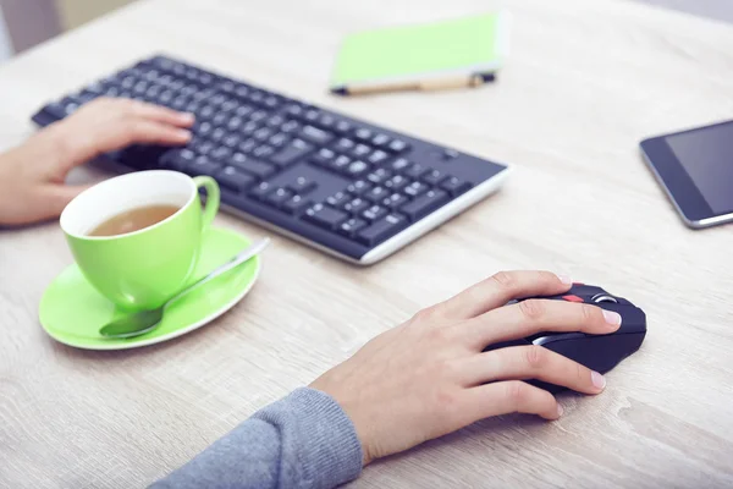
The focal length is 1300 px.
**Estimate the physical length of the green saucer at (181,318) from the picture. Use a full sentence.**
The longest measurement of the green saucer at (181,318) is around 153 mm.

**What's the spatial distance between the gold pen at (418,86) and the black computer mouse at (588,342)? Use a full sentence.**
The straight-line distance between the gold pen at (418,86) and the black computer mouse at (588,342) is 386 mm.

**Tell me how long the gold pen at (418,86) is, end to end. Use a full sentence.**
Measured along its longest side, the gold pen at (418,86) is about 136 mm.

**To pick up the black computer mouse at (588,342), how wide is it across? Use a full sentence.**
For the black computer mouse at (588,342), the width is 56 mm.

**Estimate the green teacup at (145,247)'s real width, not how big it looks in the image. Use a full sentence.**
Measured across, the green teacup at (145,247) comes to 87 mm.

